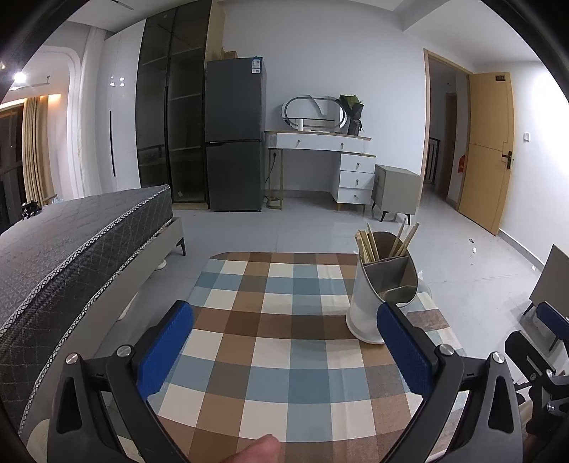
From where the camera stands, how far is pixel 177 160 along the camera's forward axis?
1.799 metres

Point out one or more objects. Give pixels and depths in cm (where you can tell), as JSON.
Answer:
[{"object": "grey nightstand", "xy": [395, 192], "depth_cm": 168.7}, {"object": "bed", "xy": [71, 242]}, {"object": "white utensil holder", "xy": [376, 291]}, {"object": "white dresser", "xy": [356, 180], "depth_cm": 186.2}, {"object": "dark fridge", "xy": [233, 135], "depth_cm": 161.8}, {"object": "checked tablecloth", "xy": [284, 338], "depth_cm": 37.0}]

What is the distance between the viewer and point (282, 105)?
192.4 centimetres

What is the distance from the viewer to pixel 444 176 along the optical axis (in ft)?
10.431

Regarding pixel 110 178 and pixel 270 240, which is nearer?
pixel 270 240

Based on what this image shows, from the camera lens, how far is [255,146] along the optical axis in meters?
1.678

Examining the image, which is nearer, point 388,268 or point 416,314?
point 388,268

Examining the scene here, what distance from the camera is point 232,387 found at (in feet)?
0.902

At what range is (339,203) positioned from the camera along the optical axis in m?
2.040

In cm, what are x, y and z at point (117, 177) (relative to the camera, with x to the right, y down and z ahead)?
(-184.5, -72.1, 183.6)

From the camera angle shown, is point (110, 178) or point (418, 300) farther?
point (110, 178)

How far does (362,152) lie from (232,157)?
1130 mm

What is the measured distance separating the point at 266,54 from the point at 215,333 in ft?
8.143

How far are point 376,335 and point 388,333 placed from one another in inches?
11.22

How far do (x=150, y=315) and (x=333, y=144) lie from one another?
178.3cm

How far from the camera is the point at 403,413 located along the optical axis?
217 millimetres

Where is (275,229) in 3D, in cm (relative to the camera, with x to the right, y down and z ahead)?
(-6.6, -10.1, 164.3)

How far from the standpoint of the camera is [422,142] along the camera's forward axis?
2.008 meters
